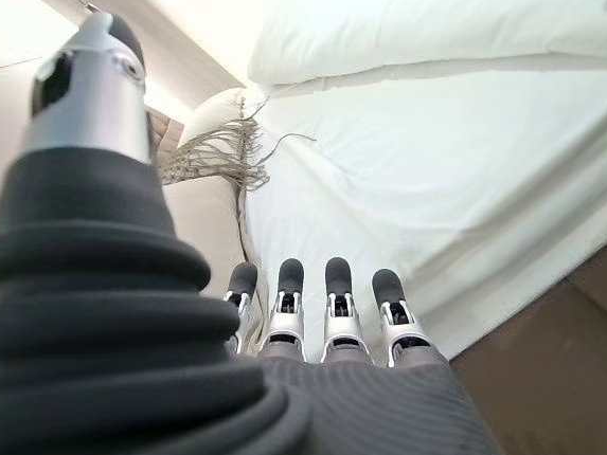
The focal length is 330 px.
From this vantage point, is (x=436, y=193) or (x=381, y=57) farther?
(x=381, y=57)

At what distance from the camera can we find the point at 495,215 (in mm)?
425

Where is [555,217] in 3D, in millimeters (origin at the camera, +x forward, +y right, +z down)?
(433, 309, -14)

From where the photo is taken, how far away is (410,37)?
56.5 centimetres

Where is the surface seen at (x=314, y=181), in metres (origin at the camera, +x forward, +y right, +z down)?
(0.693, 0.022, -0.099)

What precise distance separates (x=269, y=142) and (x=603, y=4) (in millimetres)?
782

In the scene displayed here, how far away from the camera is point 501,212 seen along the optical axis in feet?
1.391

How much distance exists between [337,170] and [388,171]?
0.125 meters

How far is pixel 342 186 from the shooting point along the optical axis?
605 millimetres

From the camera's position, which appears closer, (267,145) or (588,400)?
(588,400)

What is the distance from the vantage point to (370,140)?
0.625m

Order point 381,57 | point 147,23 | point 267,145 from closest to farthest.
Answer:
point 381,57 < point 267,145 < point 147,23

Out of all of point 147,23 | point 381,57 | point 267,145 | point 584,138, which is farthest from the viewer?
point 147,23

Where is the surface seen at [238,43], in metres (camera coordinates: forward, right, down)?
(2.650, -0.524, -1.491)

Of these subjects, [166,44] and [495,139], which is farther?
[166,44]

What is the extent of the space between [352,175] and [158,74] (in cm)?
234.0

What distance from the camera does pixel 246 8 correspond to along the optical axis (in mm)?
2537

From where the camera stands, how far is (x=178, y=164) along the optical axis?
3.514 ft

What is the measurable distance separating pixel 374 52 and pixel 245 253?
1.607 ft

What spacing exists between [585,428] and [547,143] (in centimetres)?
31.8

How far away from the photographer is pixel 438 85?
0.559 metres

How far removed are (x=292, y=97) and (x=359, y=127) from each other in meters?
0.487

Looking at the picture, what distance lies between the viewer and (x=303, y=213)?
65.8cm
